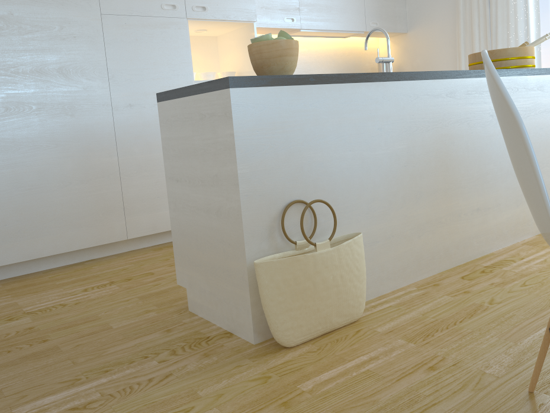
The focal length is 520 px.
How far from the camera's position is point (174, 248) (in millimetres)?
2338

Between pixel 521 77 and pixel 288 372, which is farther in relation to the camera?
pixel 521 77

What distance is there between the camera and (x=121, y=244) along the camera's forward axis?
139 inches

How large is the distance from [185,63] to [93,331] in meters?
2.08

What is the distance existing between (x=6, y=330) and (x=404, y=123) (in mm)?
1938

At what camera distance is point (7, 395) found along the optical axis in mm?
1696

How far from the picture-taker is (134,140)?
343 centimetres

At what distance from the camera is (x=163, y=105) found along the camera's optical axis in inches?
86.5

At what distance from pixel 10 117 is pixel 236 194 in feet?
6.10

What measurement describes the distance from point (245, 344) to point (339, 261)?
45 cm

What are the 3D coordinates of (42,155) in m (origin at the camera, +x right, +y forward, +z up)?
(-1.38, 3.11, 0.30)

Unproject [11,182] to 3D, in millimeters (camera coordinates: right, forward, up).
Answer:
(-1524, 3019, 141)

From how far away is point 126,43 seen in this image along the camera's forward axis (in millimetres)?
3341

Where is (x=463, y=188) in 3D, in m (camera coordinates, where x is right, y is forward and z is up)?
(0.93, 2.60, 0.09)

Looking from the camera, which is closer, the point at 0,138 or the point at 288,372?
the point at 288,372

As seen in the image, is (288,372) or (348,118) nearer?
(288,372)

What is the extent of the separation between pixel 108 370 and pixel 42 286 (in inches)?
51.4

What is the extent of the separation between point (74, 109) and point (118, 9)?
28.2 inches

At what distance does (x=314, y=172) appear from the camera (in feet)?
6.60

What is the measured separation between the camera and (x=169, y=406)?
5.07 ft

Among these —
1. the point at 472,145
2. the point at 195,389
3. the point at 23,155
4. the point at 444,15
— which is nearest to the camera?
the point at 195,389

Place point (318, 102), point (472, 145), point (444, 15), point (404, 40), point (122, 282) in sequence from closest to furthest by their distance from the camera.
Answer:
point (318, 102), point (472, 145), point (122, 282), point (444, 15), point (404, 40)

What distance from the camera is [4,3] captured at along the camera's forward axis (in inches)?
114
